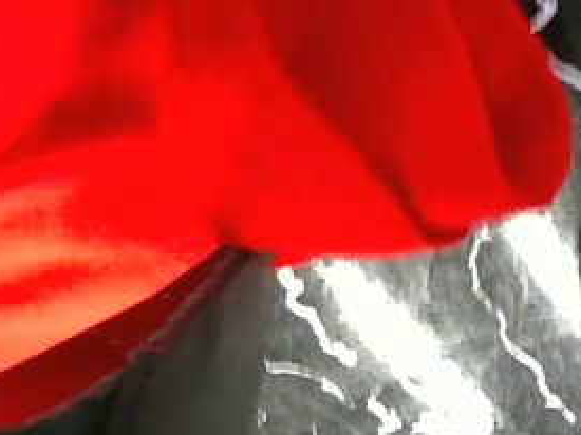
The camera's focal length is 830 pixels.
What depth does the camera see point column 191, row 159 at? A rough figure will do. Somewhere near 5 in.
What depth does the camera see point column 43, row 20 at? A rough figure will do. Somewhere near 5 in.
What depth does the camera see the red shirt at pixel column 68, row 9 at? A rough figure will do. Somewhere near 4 in.
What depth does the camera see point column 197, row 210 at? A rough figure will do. Somewhere near 5 in.
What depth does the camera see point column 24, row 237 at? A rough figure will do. Somewhere near 6 in.
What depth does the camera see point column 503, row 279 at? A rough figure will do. Somewhere near 6 in.
